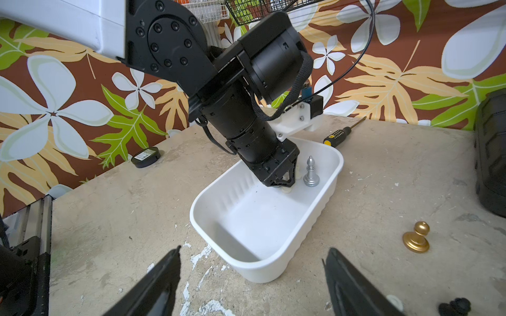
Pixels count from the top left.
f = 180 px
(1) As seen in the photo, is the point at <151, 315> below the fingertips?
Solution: yes
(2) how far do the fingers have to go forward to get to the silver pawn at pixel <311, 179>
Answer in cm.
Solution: 21.8cm
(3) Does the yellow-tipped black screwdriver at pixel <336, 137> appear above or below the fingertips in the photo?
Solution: above
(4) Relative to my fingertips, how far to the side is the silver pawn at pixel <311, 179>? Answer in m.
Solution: 0.109m to the right
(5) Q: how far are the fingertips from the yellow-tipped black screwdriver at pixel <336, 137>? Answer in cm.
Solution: 38.0cm
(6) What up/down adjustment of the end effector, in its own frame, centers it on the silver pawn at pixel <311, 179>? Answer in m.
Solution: 0.094m down
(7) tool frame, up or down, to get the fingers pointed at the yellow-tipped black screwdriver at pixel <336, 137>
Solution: down
